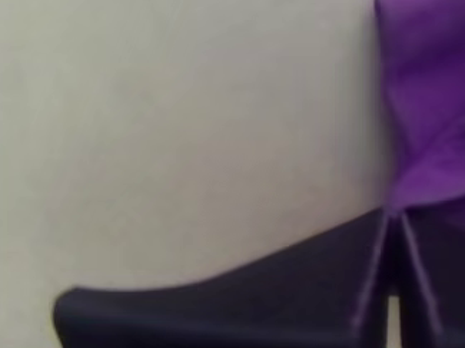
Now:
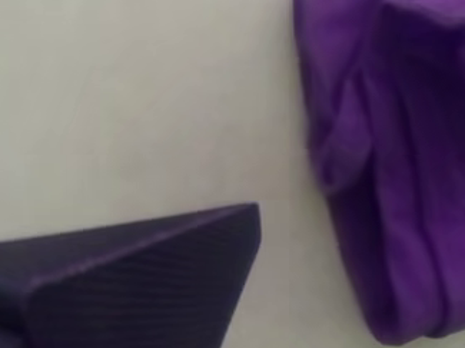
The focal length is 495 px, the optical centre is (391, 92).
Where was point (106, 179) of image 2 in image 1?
hidden
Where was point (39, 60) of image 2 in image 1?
[18, 180]
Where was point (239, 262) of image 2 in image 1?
on the gripper
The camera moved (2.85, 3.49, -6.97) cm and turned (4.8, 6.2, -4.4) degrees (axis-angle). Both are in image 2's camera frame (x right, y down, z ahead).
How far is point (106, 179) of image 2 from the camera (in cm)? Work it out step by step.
Same point in image 1: hidden, so can't triangulate
Estimated depth ≈ 16.4 cm
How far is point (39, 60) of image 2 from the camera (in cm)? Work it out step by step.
Same point in image 1: (18, 180)
Lens distortion: too large to triangulate
Estimated depth ≈ 15.6 cm
